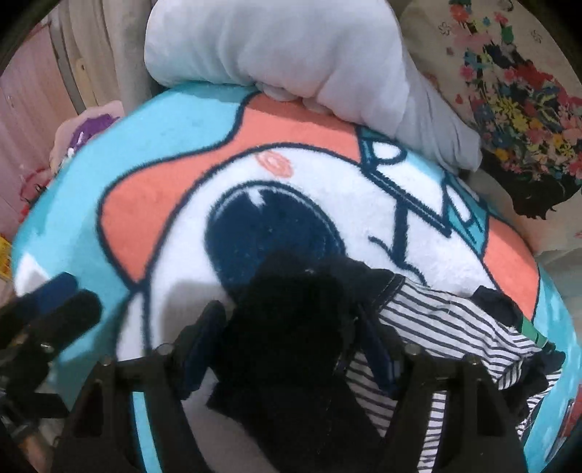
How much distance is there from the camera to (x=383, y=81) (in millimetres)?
138

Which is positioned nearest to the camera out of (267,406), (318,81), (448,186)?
(267,406)

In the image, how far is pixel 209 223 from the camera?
0.145 meters

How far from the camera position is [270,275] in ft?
0.376

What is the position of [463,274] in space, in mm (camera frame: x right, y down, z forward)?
(147, 24, 145)

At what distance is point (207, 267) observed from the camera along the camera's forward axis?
131 mm

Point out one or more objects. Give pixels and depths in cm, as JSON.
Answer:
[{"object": "fluffy turquoise cartoon blanket", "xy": [164, 152], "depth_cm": 17.1}, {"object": "pants", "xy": [291, 327], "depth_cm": 10.2}]

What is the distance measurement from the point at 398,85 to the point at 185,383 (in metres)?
0.239

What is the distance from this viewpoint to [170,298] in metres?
0.119

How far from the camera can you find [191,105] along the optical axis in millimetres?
209

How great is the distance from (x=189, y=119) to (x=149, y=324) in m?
0.203

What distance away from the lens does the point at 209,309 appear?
0.099 m

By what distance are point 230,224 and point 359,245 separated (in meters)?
0.090

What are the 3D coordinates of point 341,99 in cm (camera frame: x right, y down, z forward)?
(4.8, -13.5, 17.2)

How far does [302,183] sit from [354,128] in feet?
0.339

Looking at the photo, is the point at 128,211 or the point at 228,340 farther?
the point at 128,211

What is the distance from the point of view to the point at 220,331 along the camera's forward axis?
102mm

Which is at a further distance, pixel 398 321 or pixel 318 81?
pixel 318 81
